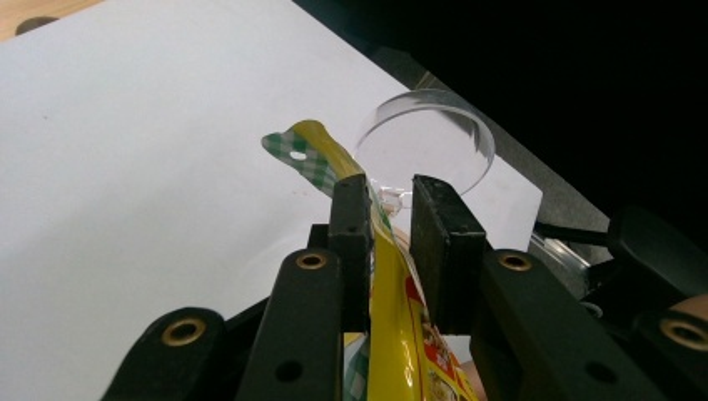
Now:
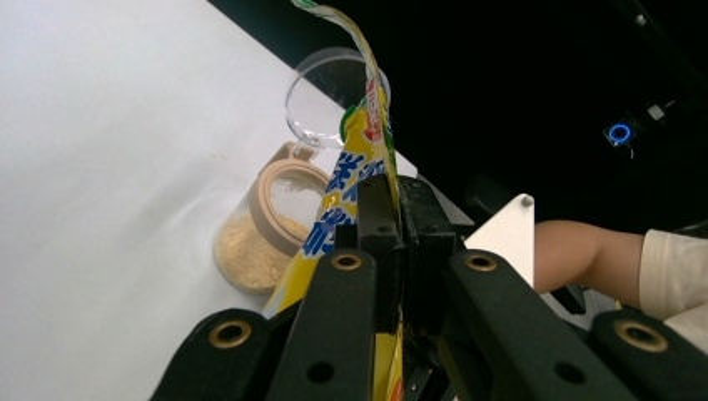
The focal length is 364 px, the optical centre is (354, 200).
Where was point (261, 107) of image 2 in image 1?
[351, 128]
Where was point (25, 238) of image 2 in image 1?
[106, 293]
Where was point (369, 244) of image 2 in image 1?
on the gripper
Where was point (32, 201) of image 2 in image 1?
[115, 254]
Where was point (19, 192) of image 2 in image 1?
[105, 245]
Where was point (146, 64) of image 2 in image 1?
[233, 92]
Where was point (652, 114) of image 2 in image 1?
out of view
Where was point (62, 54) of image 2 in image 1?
[156, 93]
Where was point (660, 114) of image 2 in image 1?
out of view
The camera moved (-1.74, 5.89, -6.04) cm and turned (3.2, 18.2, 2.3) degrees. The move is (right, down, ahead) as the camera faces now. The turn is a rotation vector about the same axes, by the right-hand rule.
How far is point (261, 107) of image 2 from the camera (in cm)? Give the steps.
In image 1: (351, 128)
Lens distortion: small
Without the rotation = (351, 128) rotated by (-3.2, -18.2, -2.3) degrees = (229, 148)
Parallax in y = 148 - 107 = 41 px
Pixels from centre = 148 - 200 = -52 px
Depth = (focal length × move down - pixels from centre × move ahead) / parallax = (364 × 5.89 - (-52) × (-6.04)) / 41 = (2143.96 - 314.08) / 41 = 1829.88 / 41 = 44.6 cm
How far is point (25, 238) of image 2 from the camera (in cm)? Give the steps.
In image 1: (106, 293)
Lens distortion: small
Without the rotation = (106, 293) rotated by (-3.2, -18.2, -2.3) degrees = (-122, 370)
Parallax in x = -122 - 25 = -147 px
Pixels from centre = -122 - 354 = -476 px
Depth = (focal length × move right - pixels from centre × move ahead) / parallax = (364 × (-1.74) - (-476) × (-6.04)) / (-147) = (-633.36 - 2875.04) / (-147) = -3508.4 / (-147) = 23.9 cm
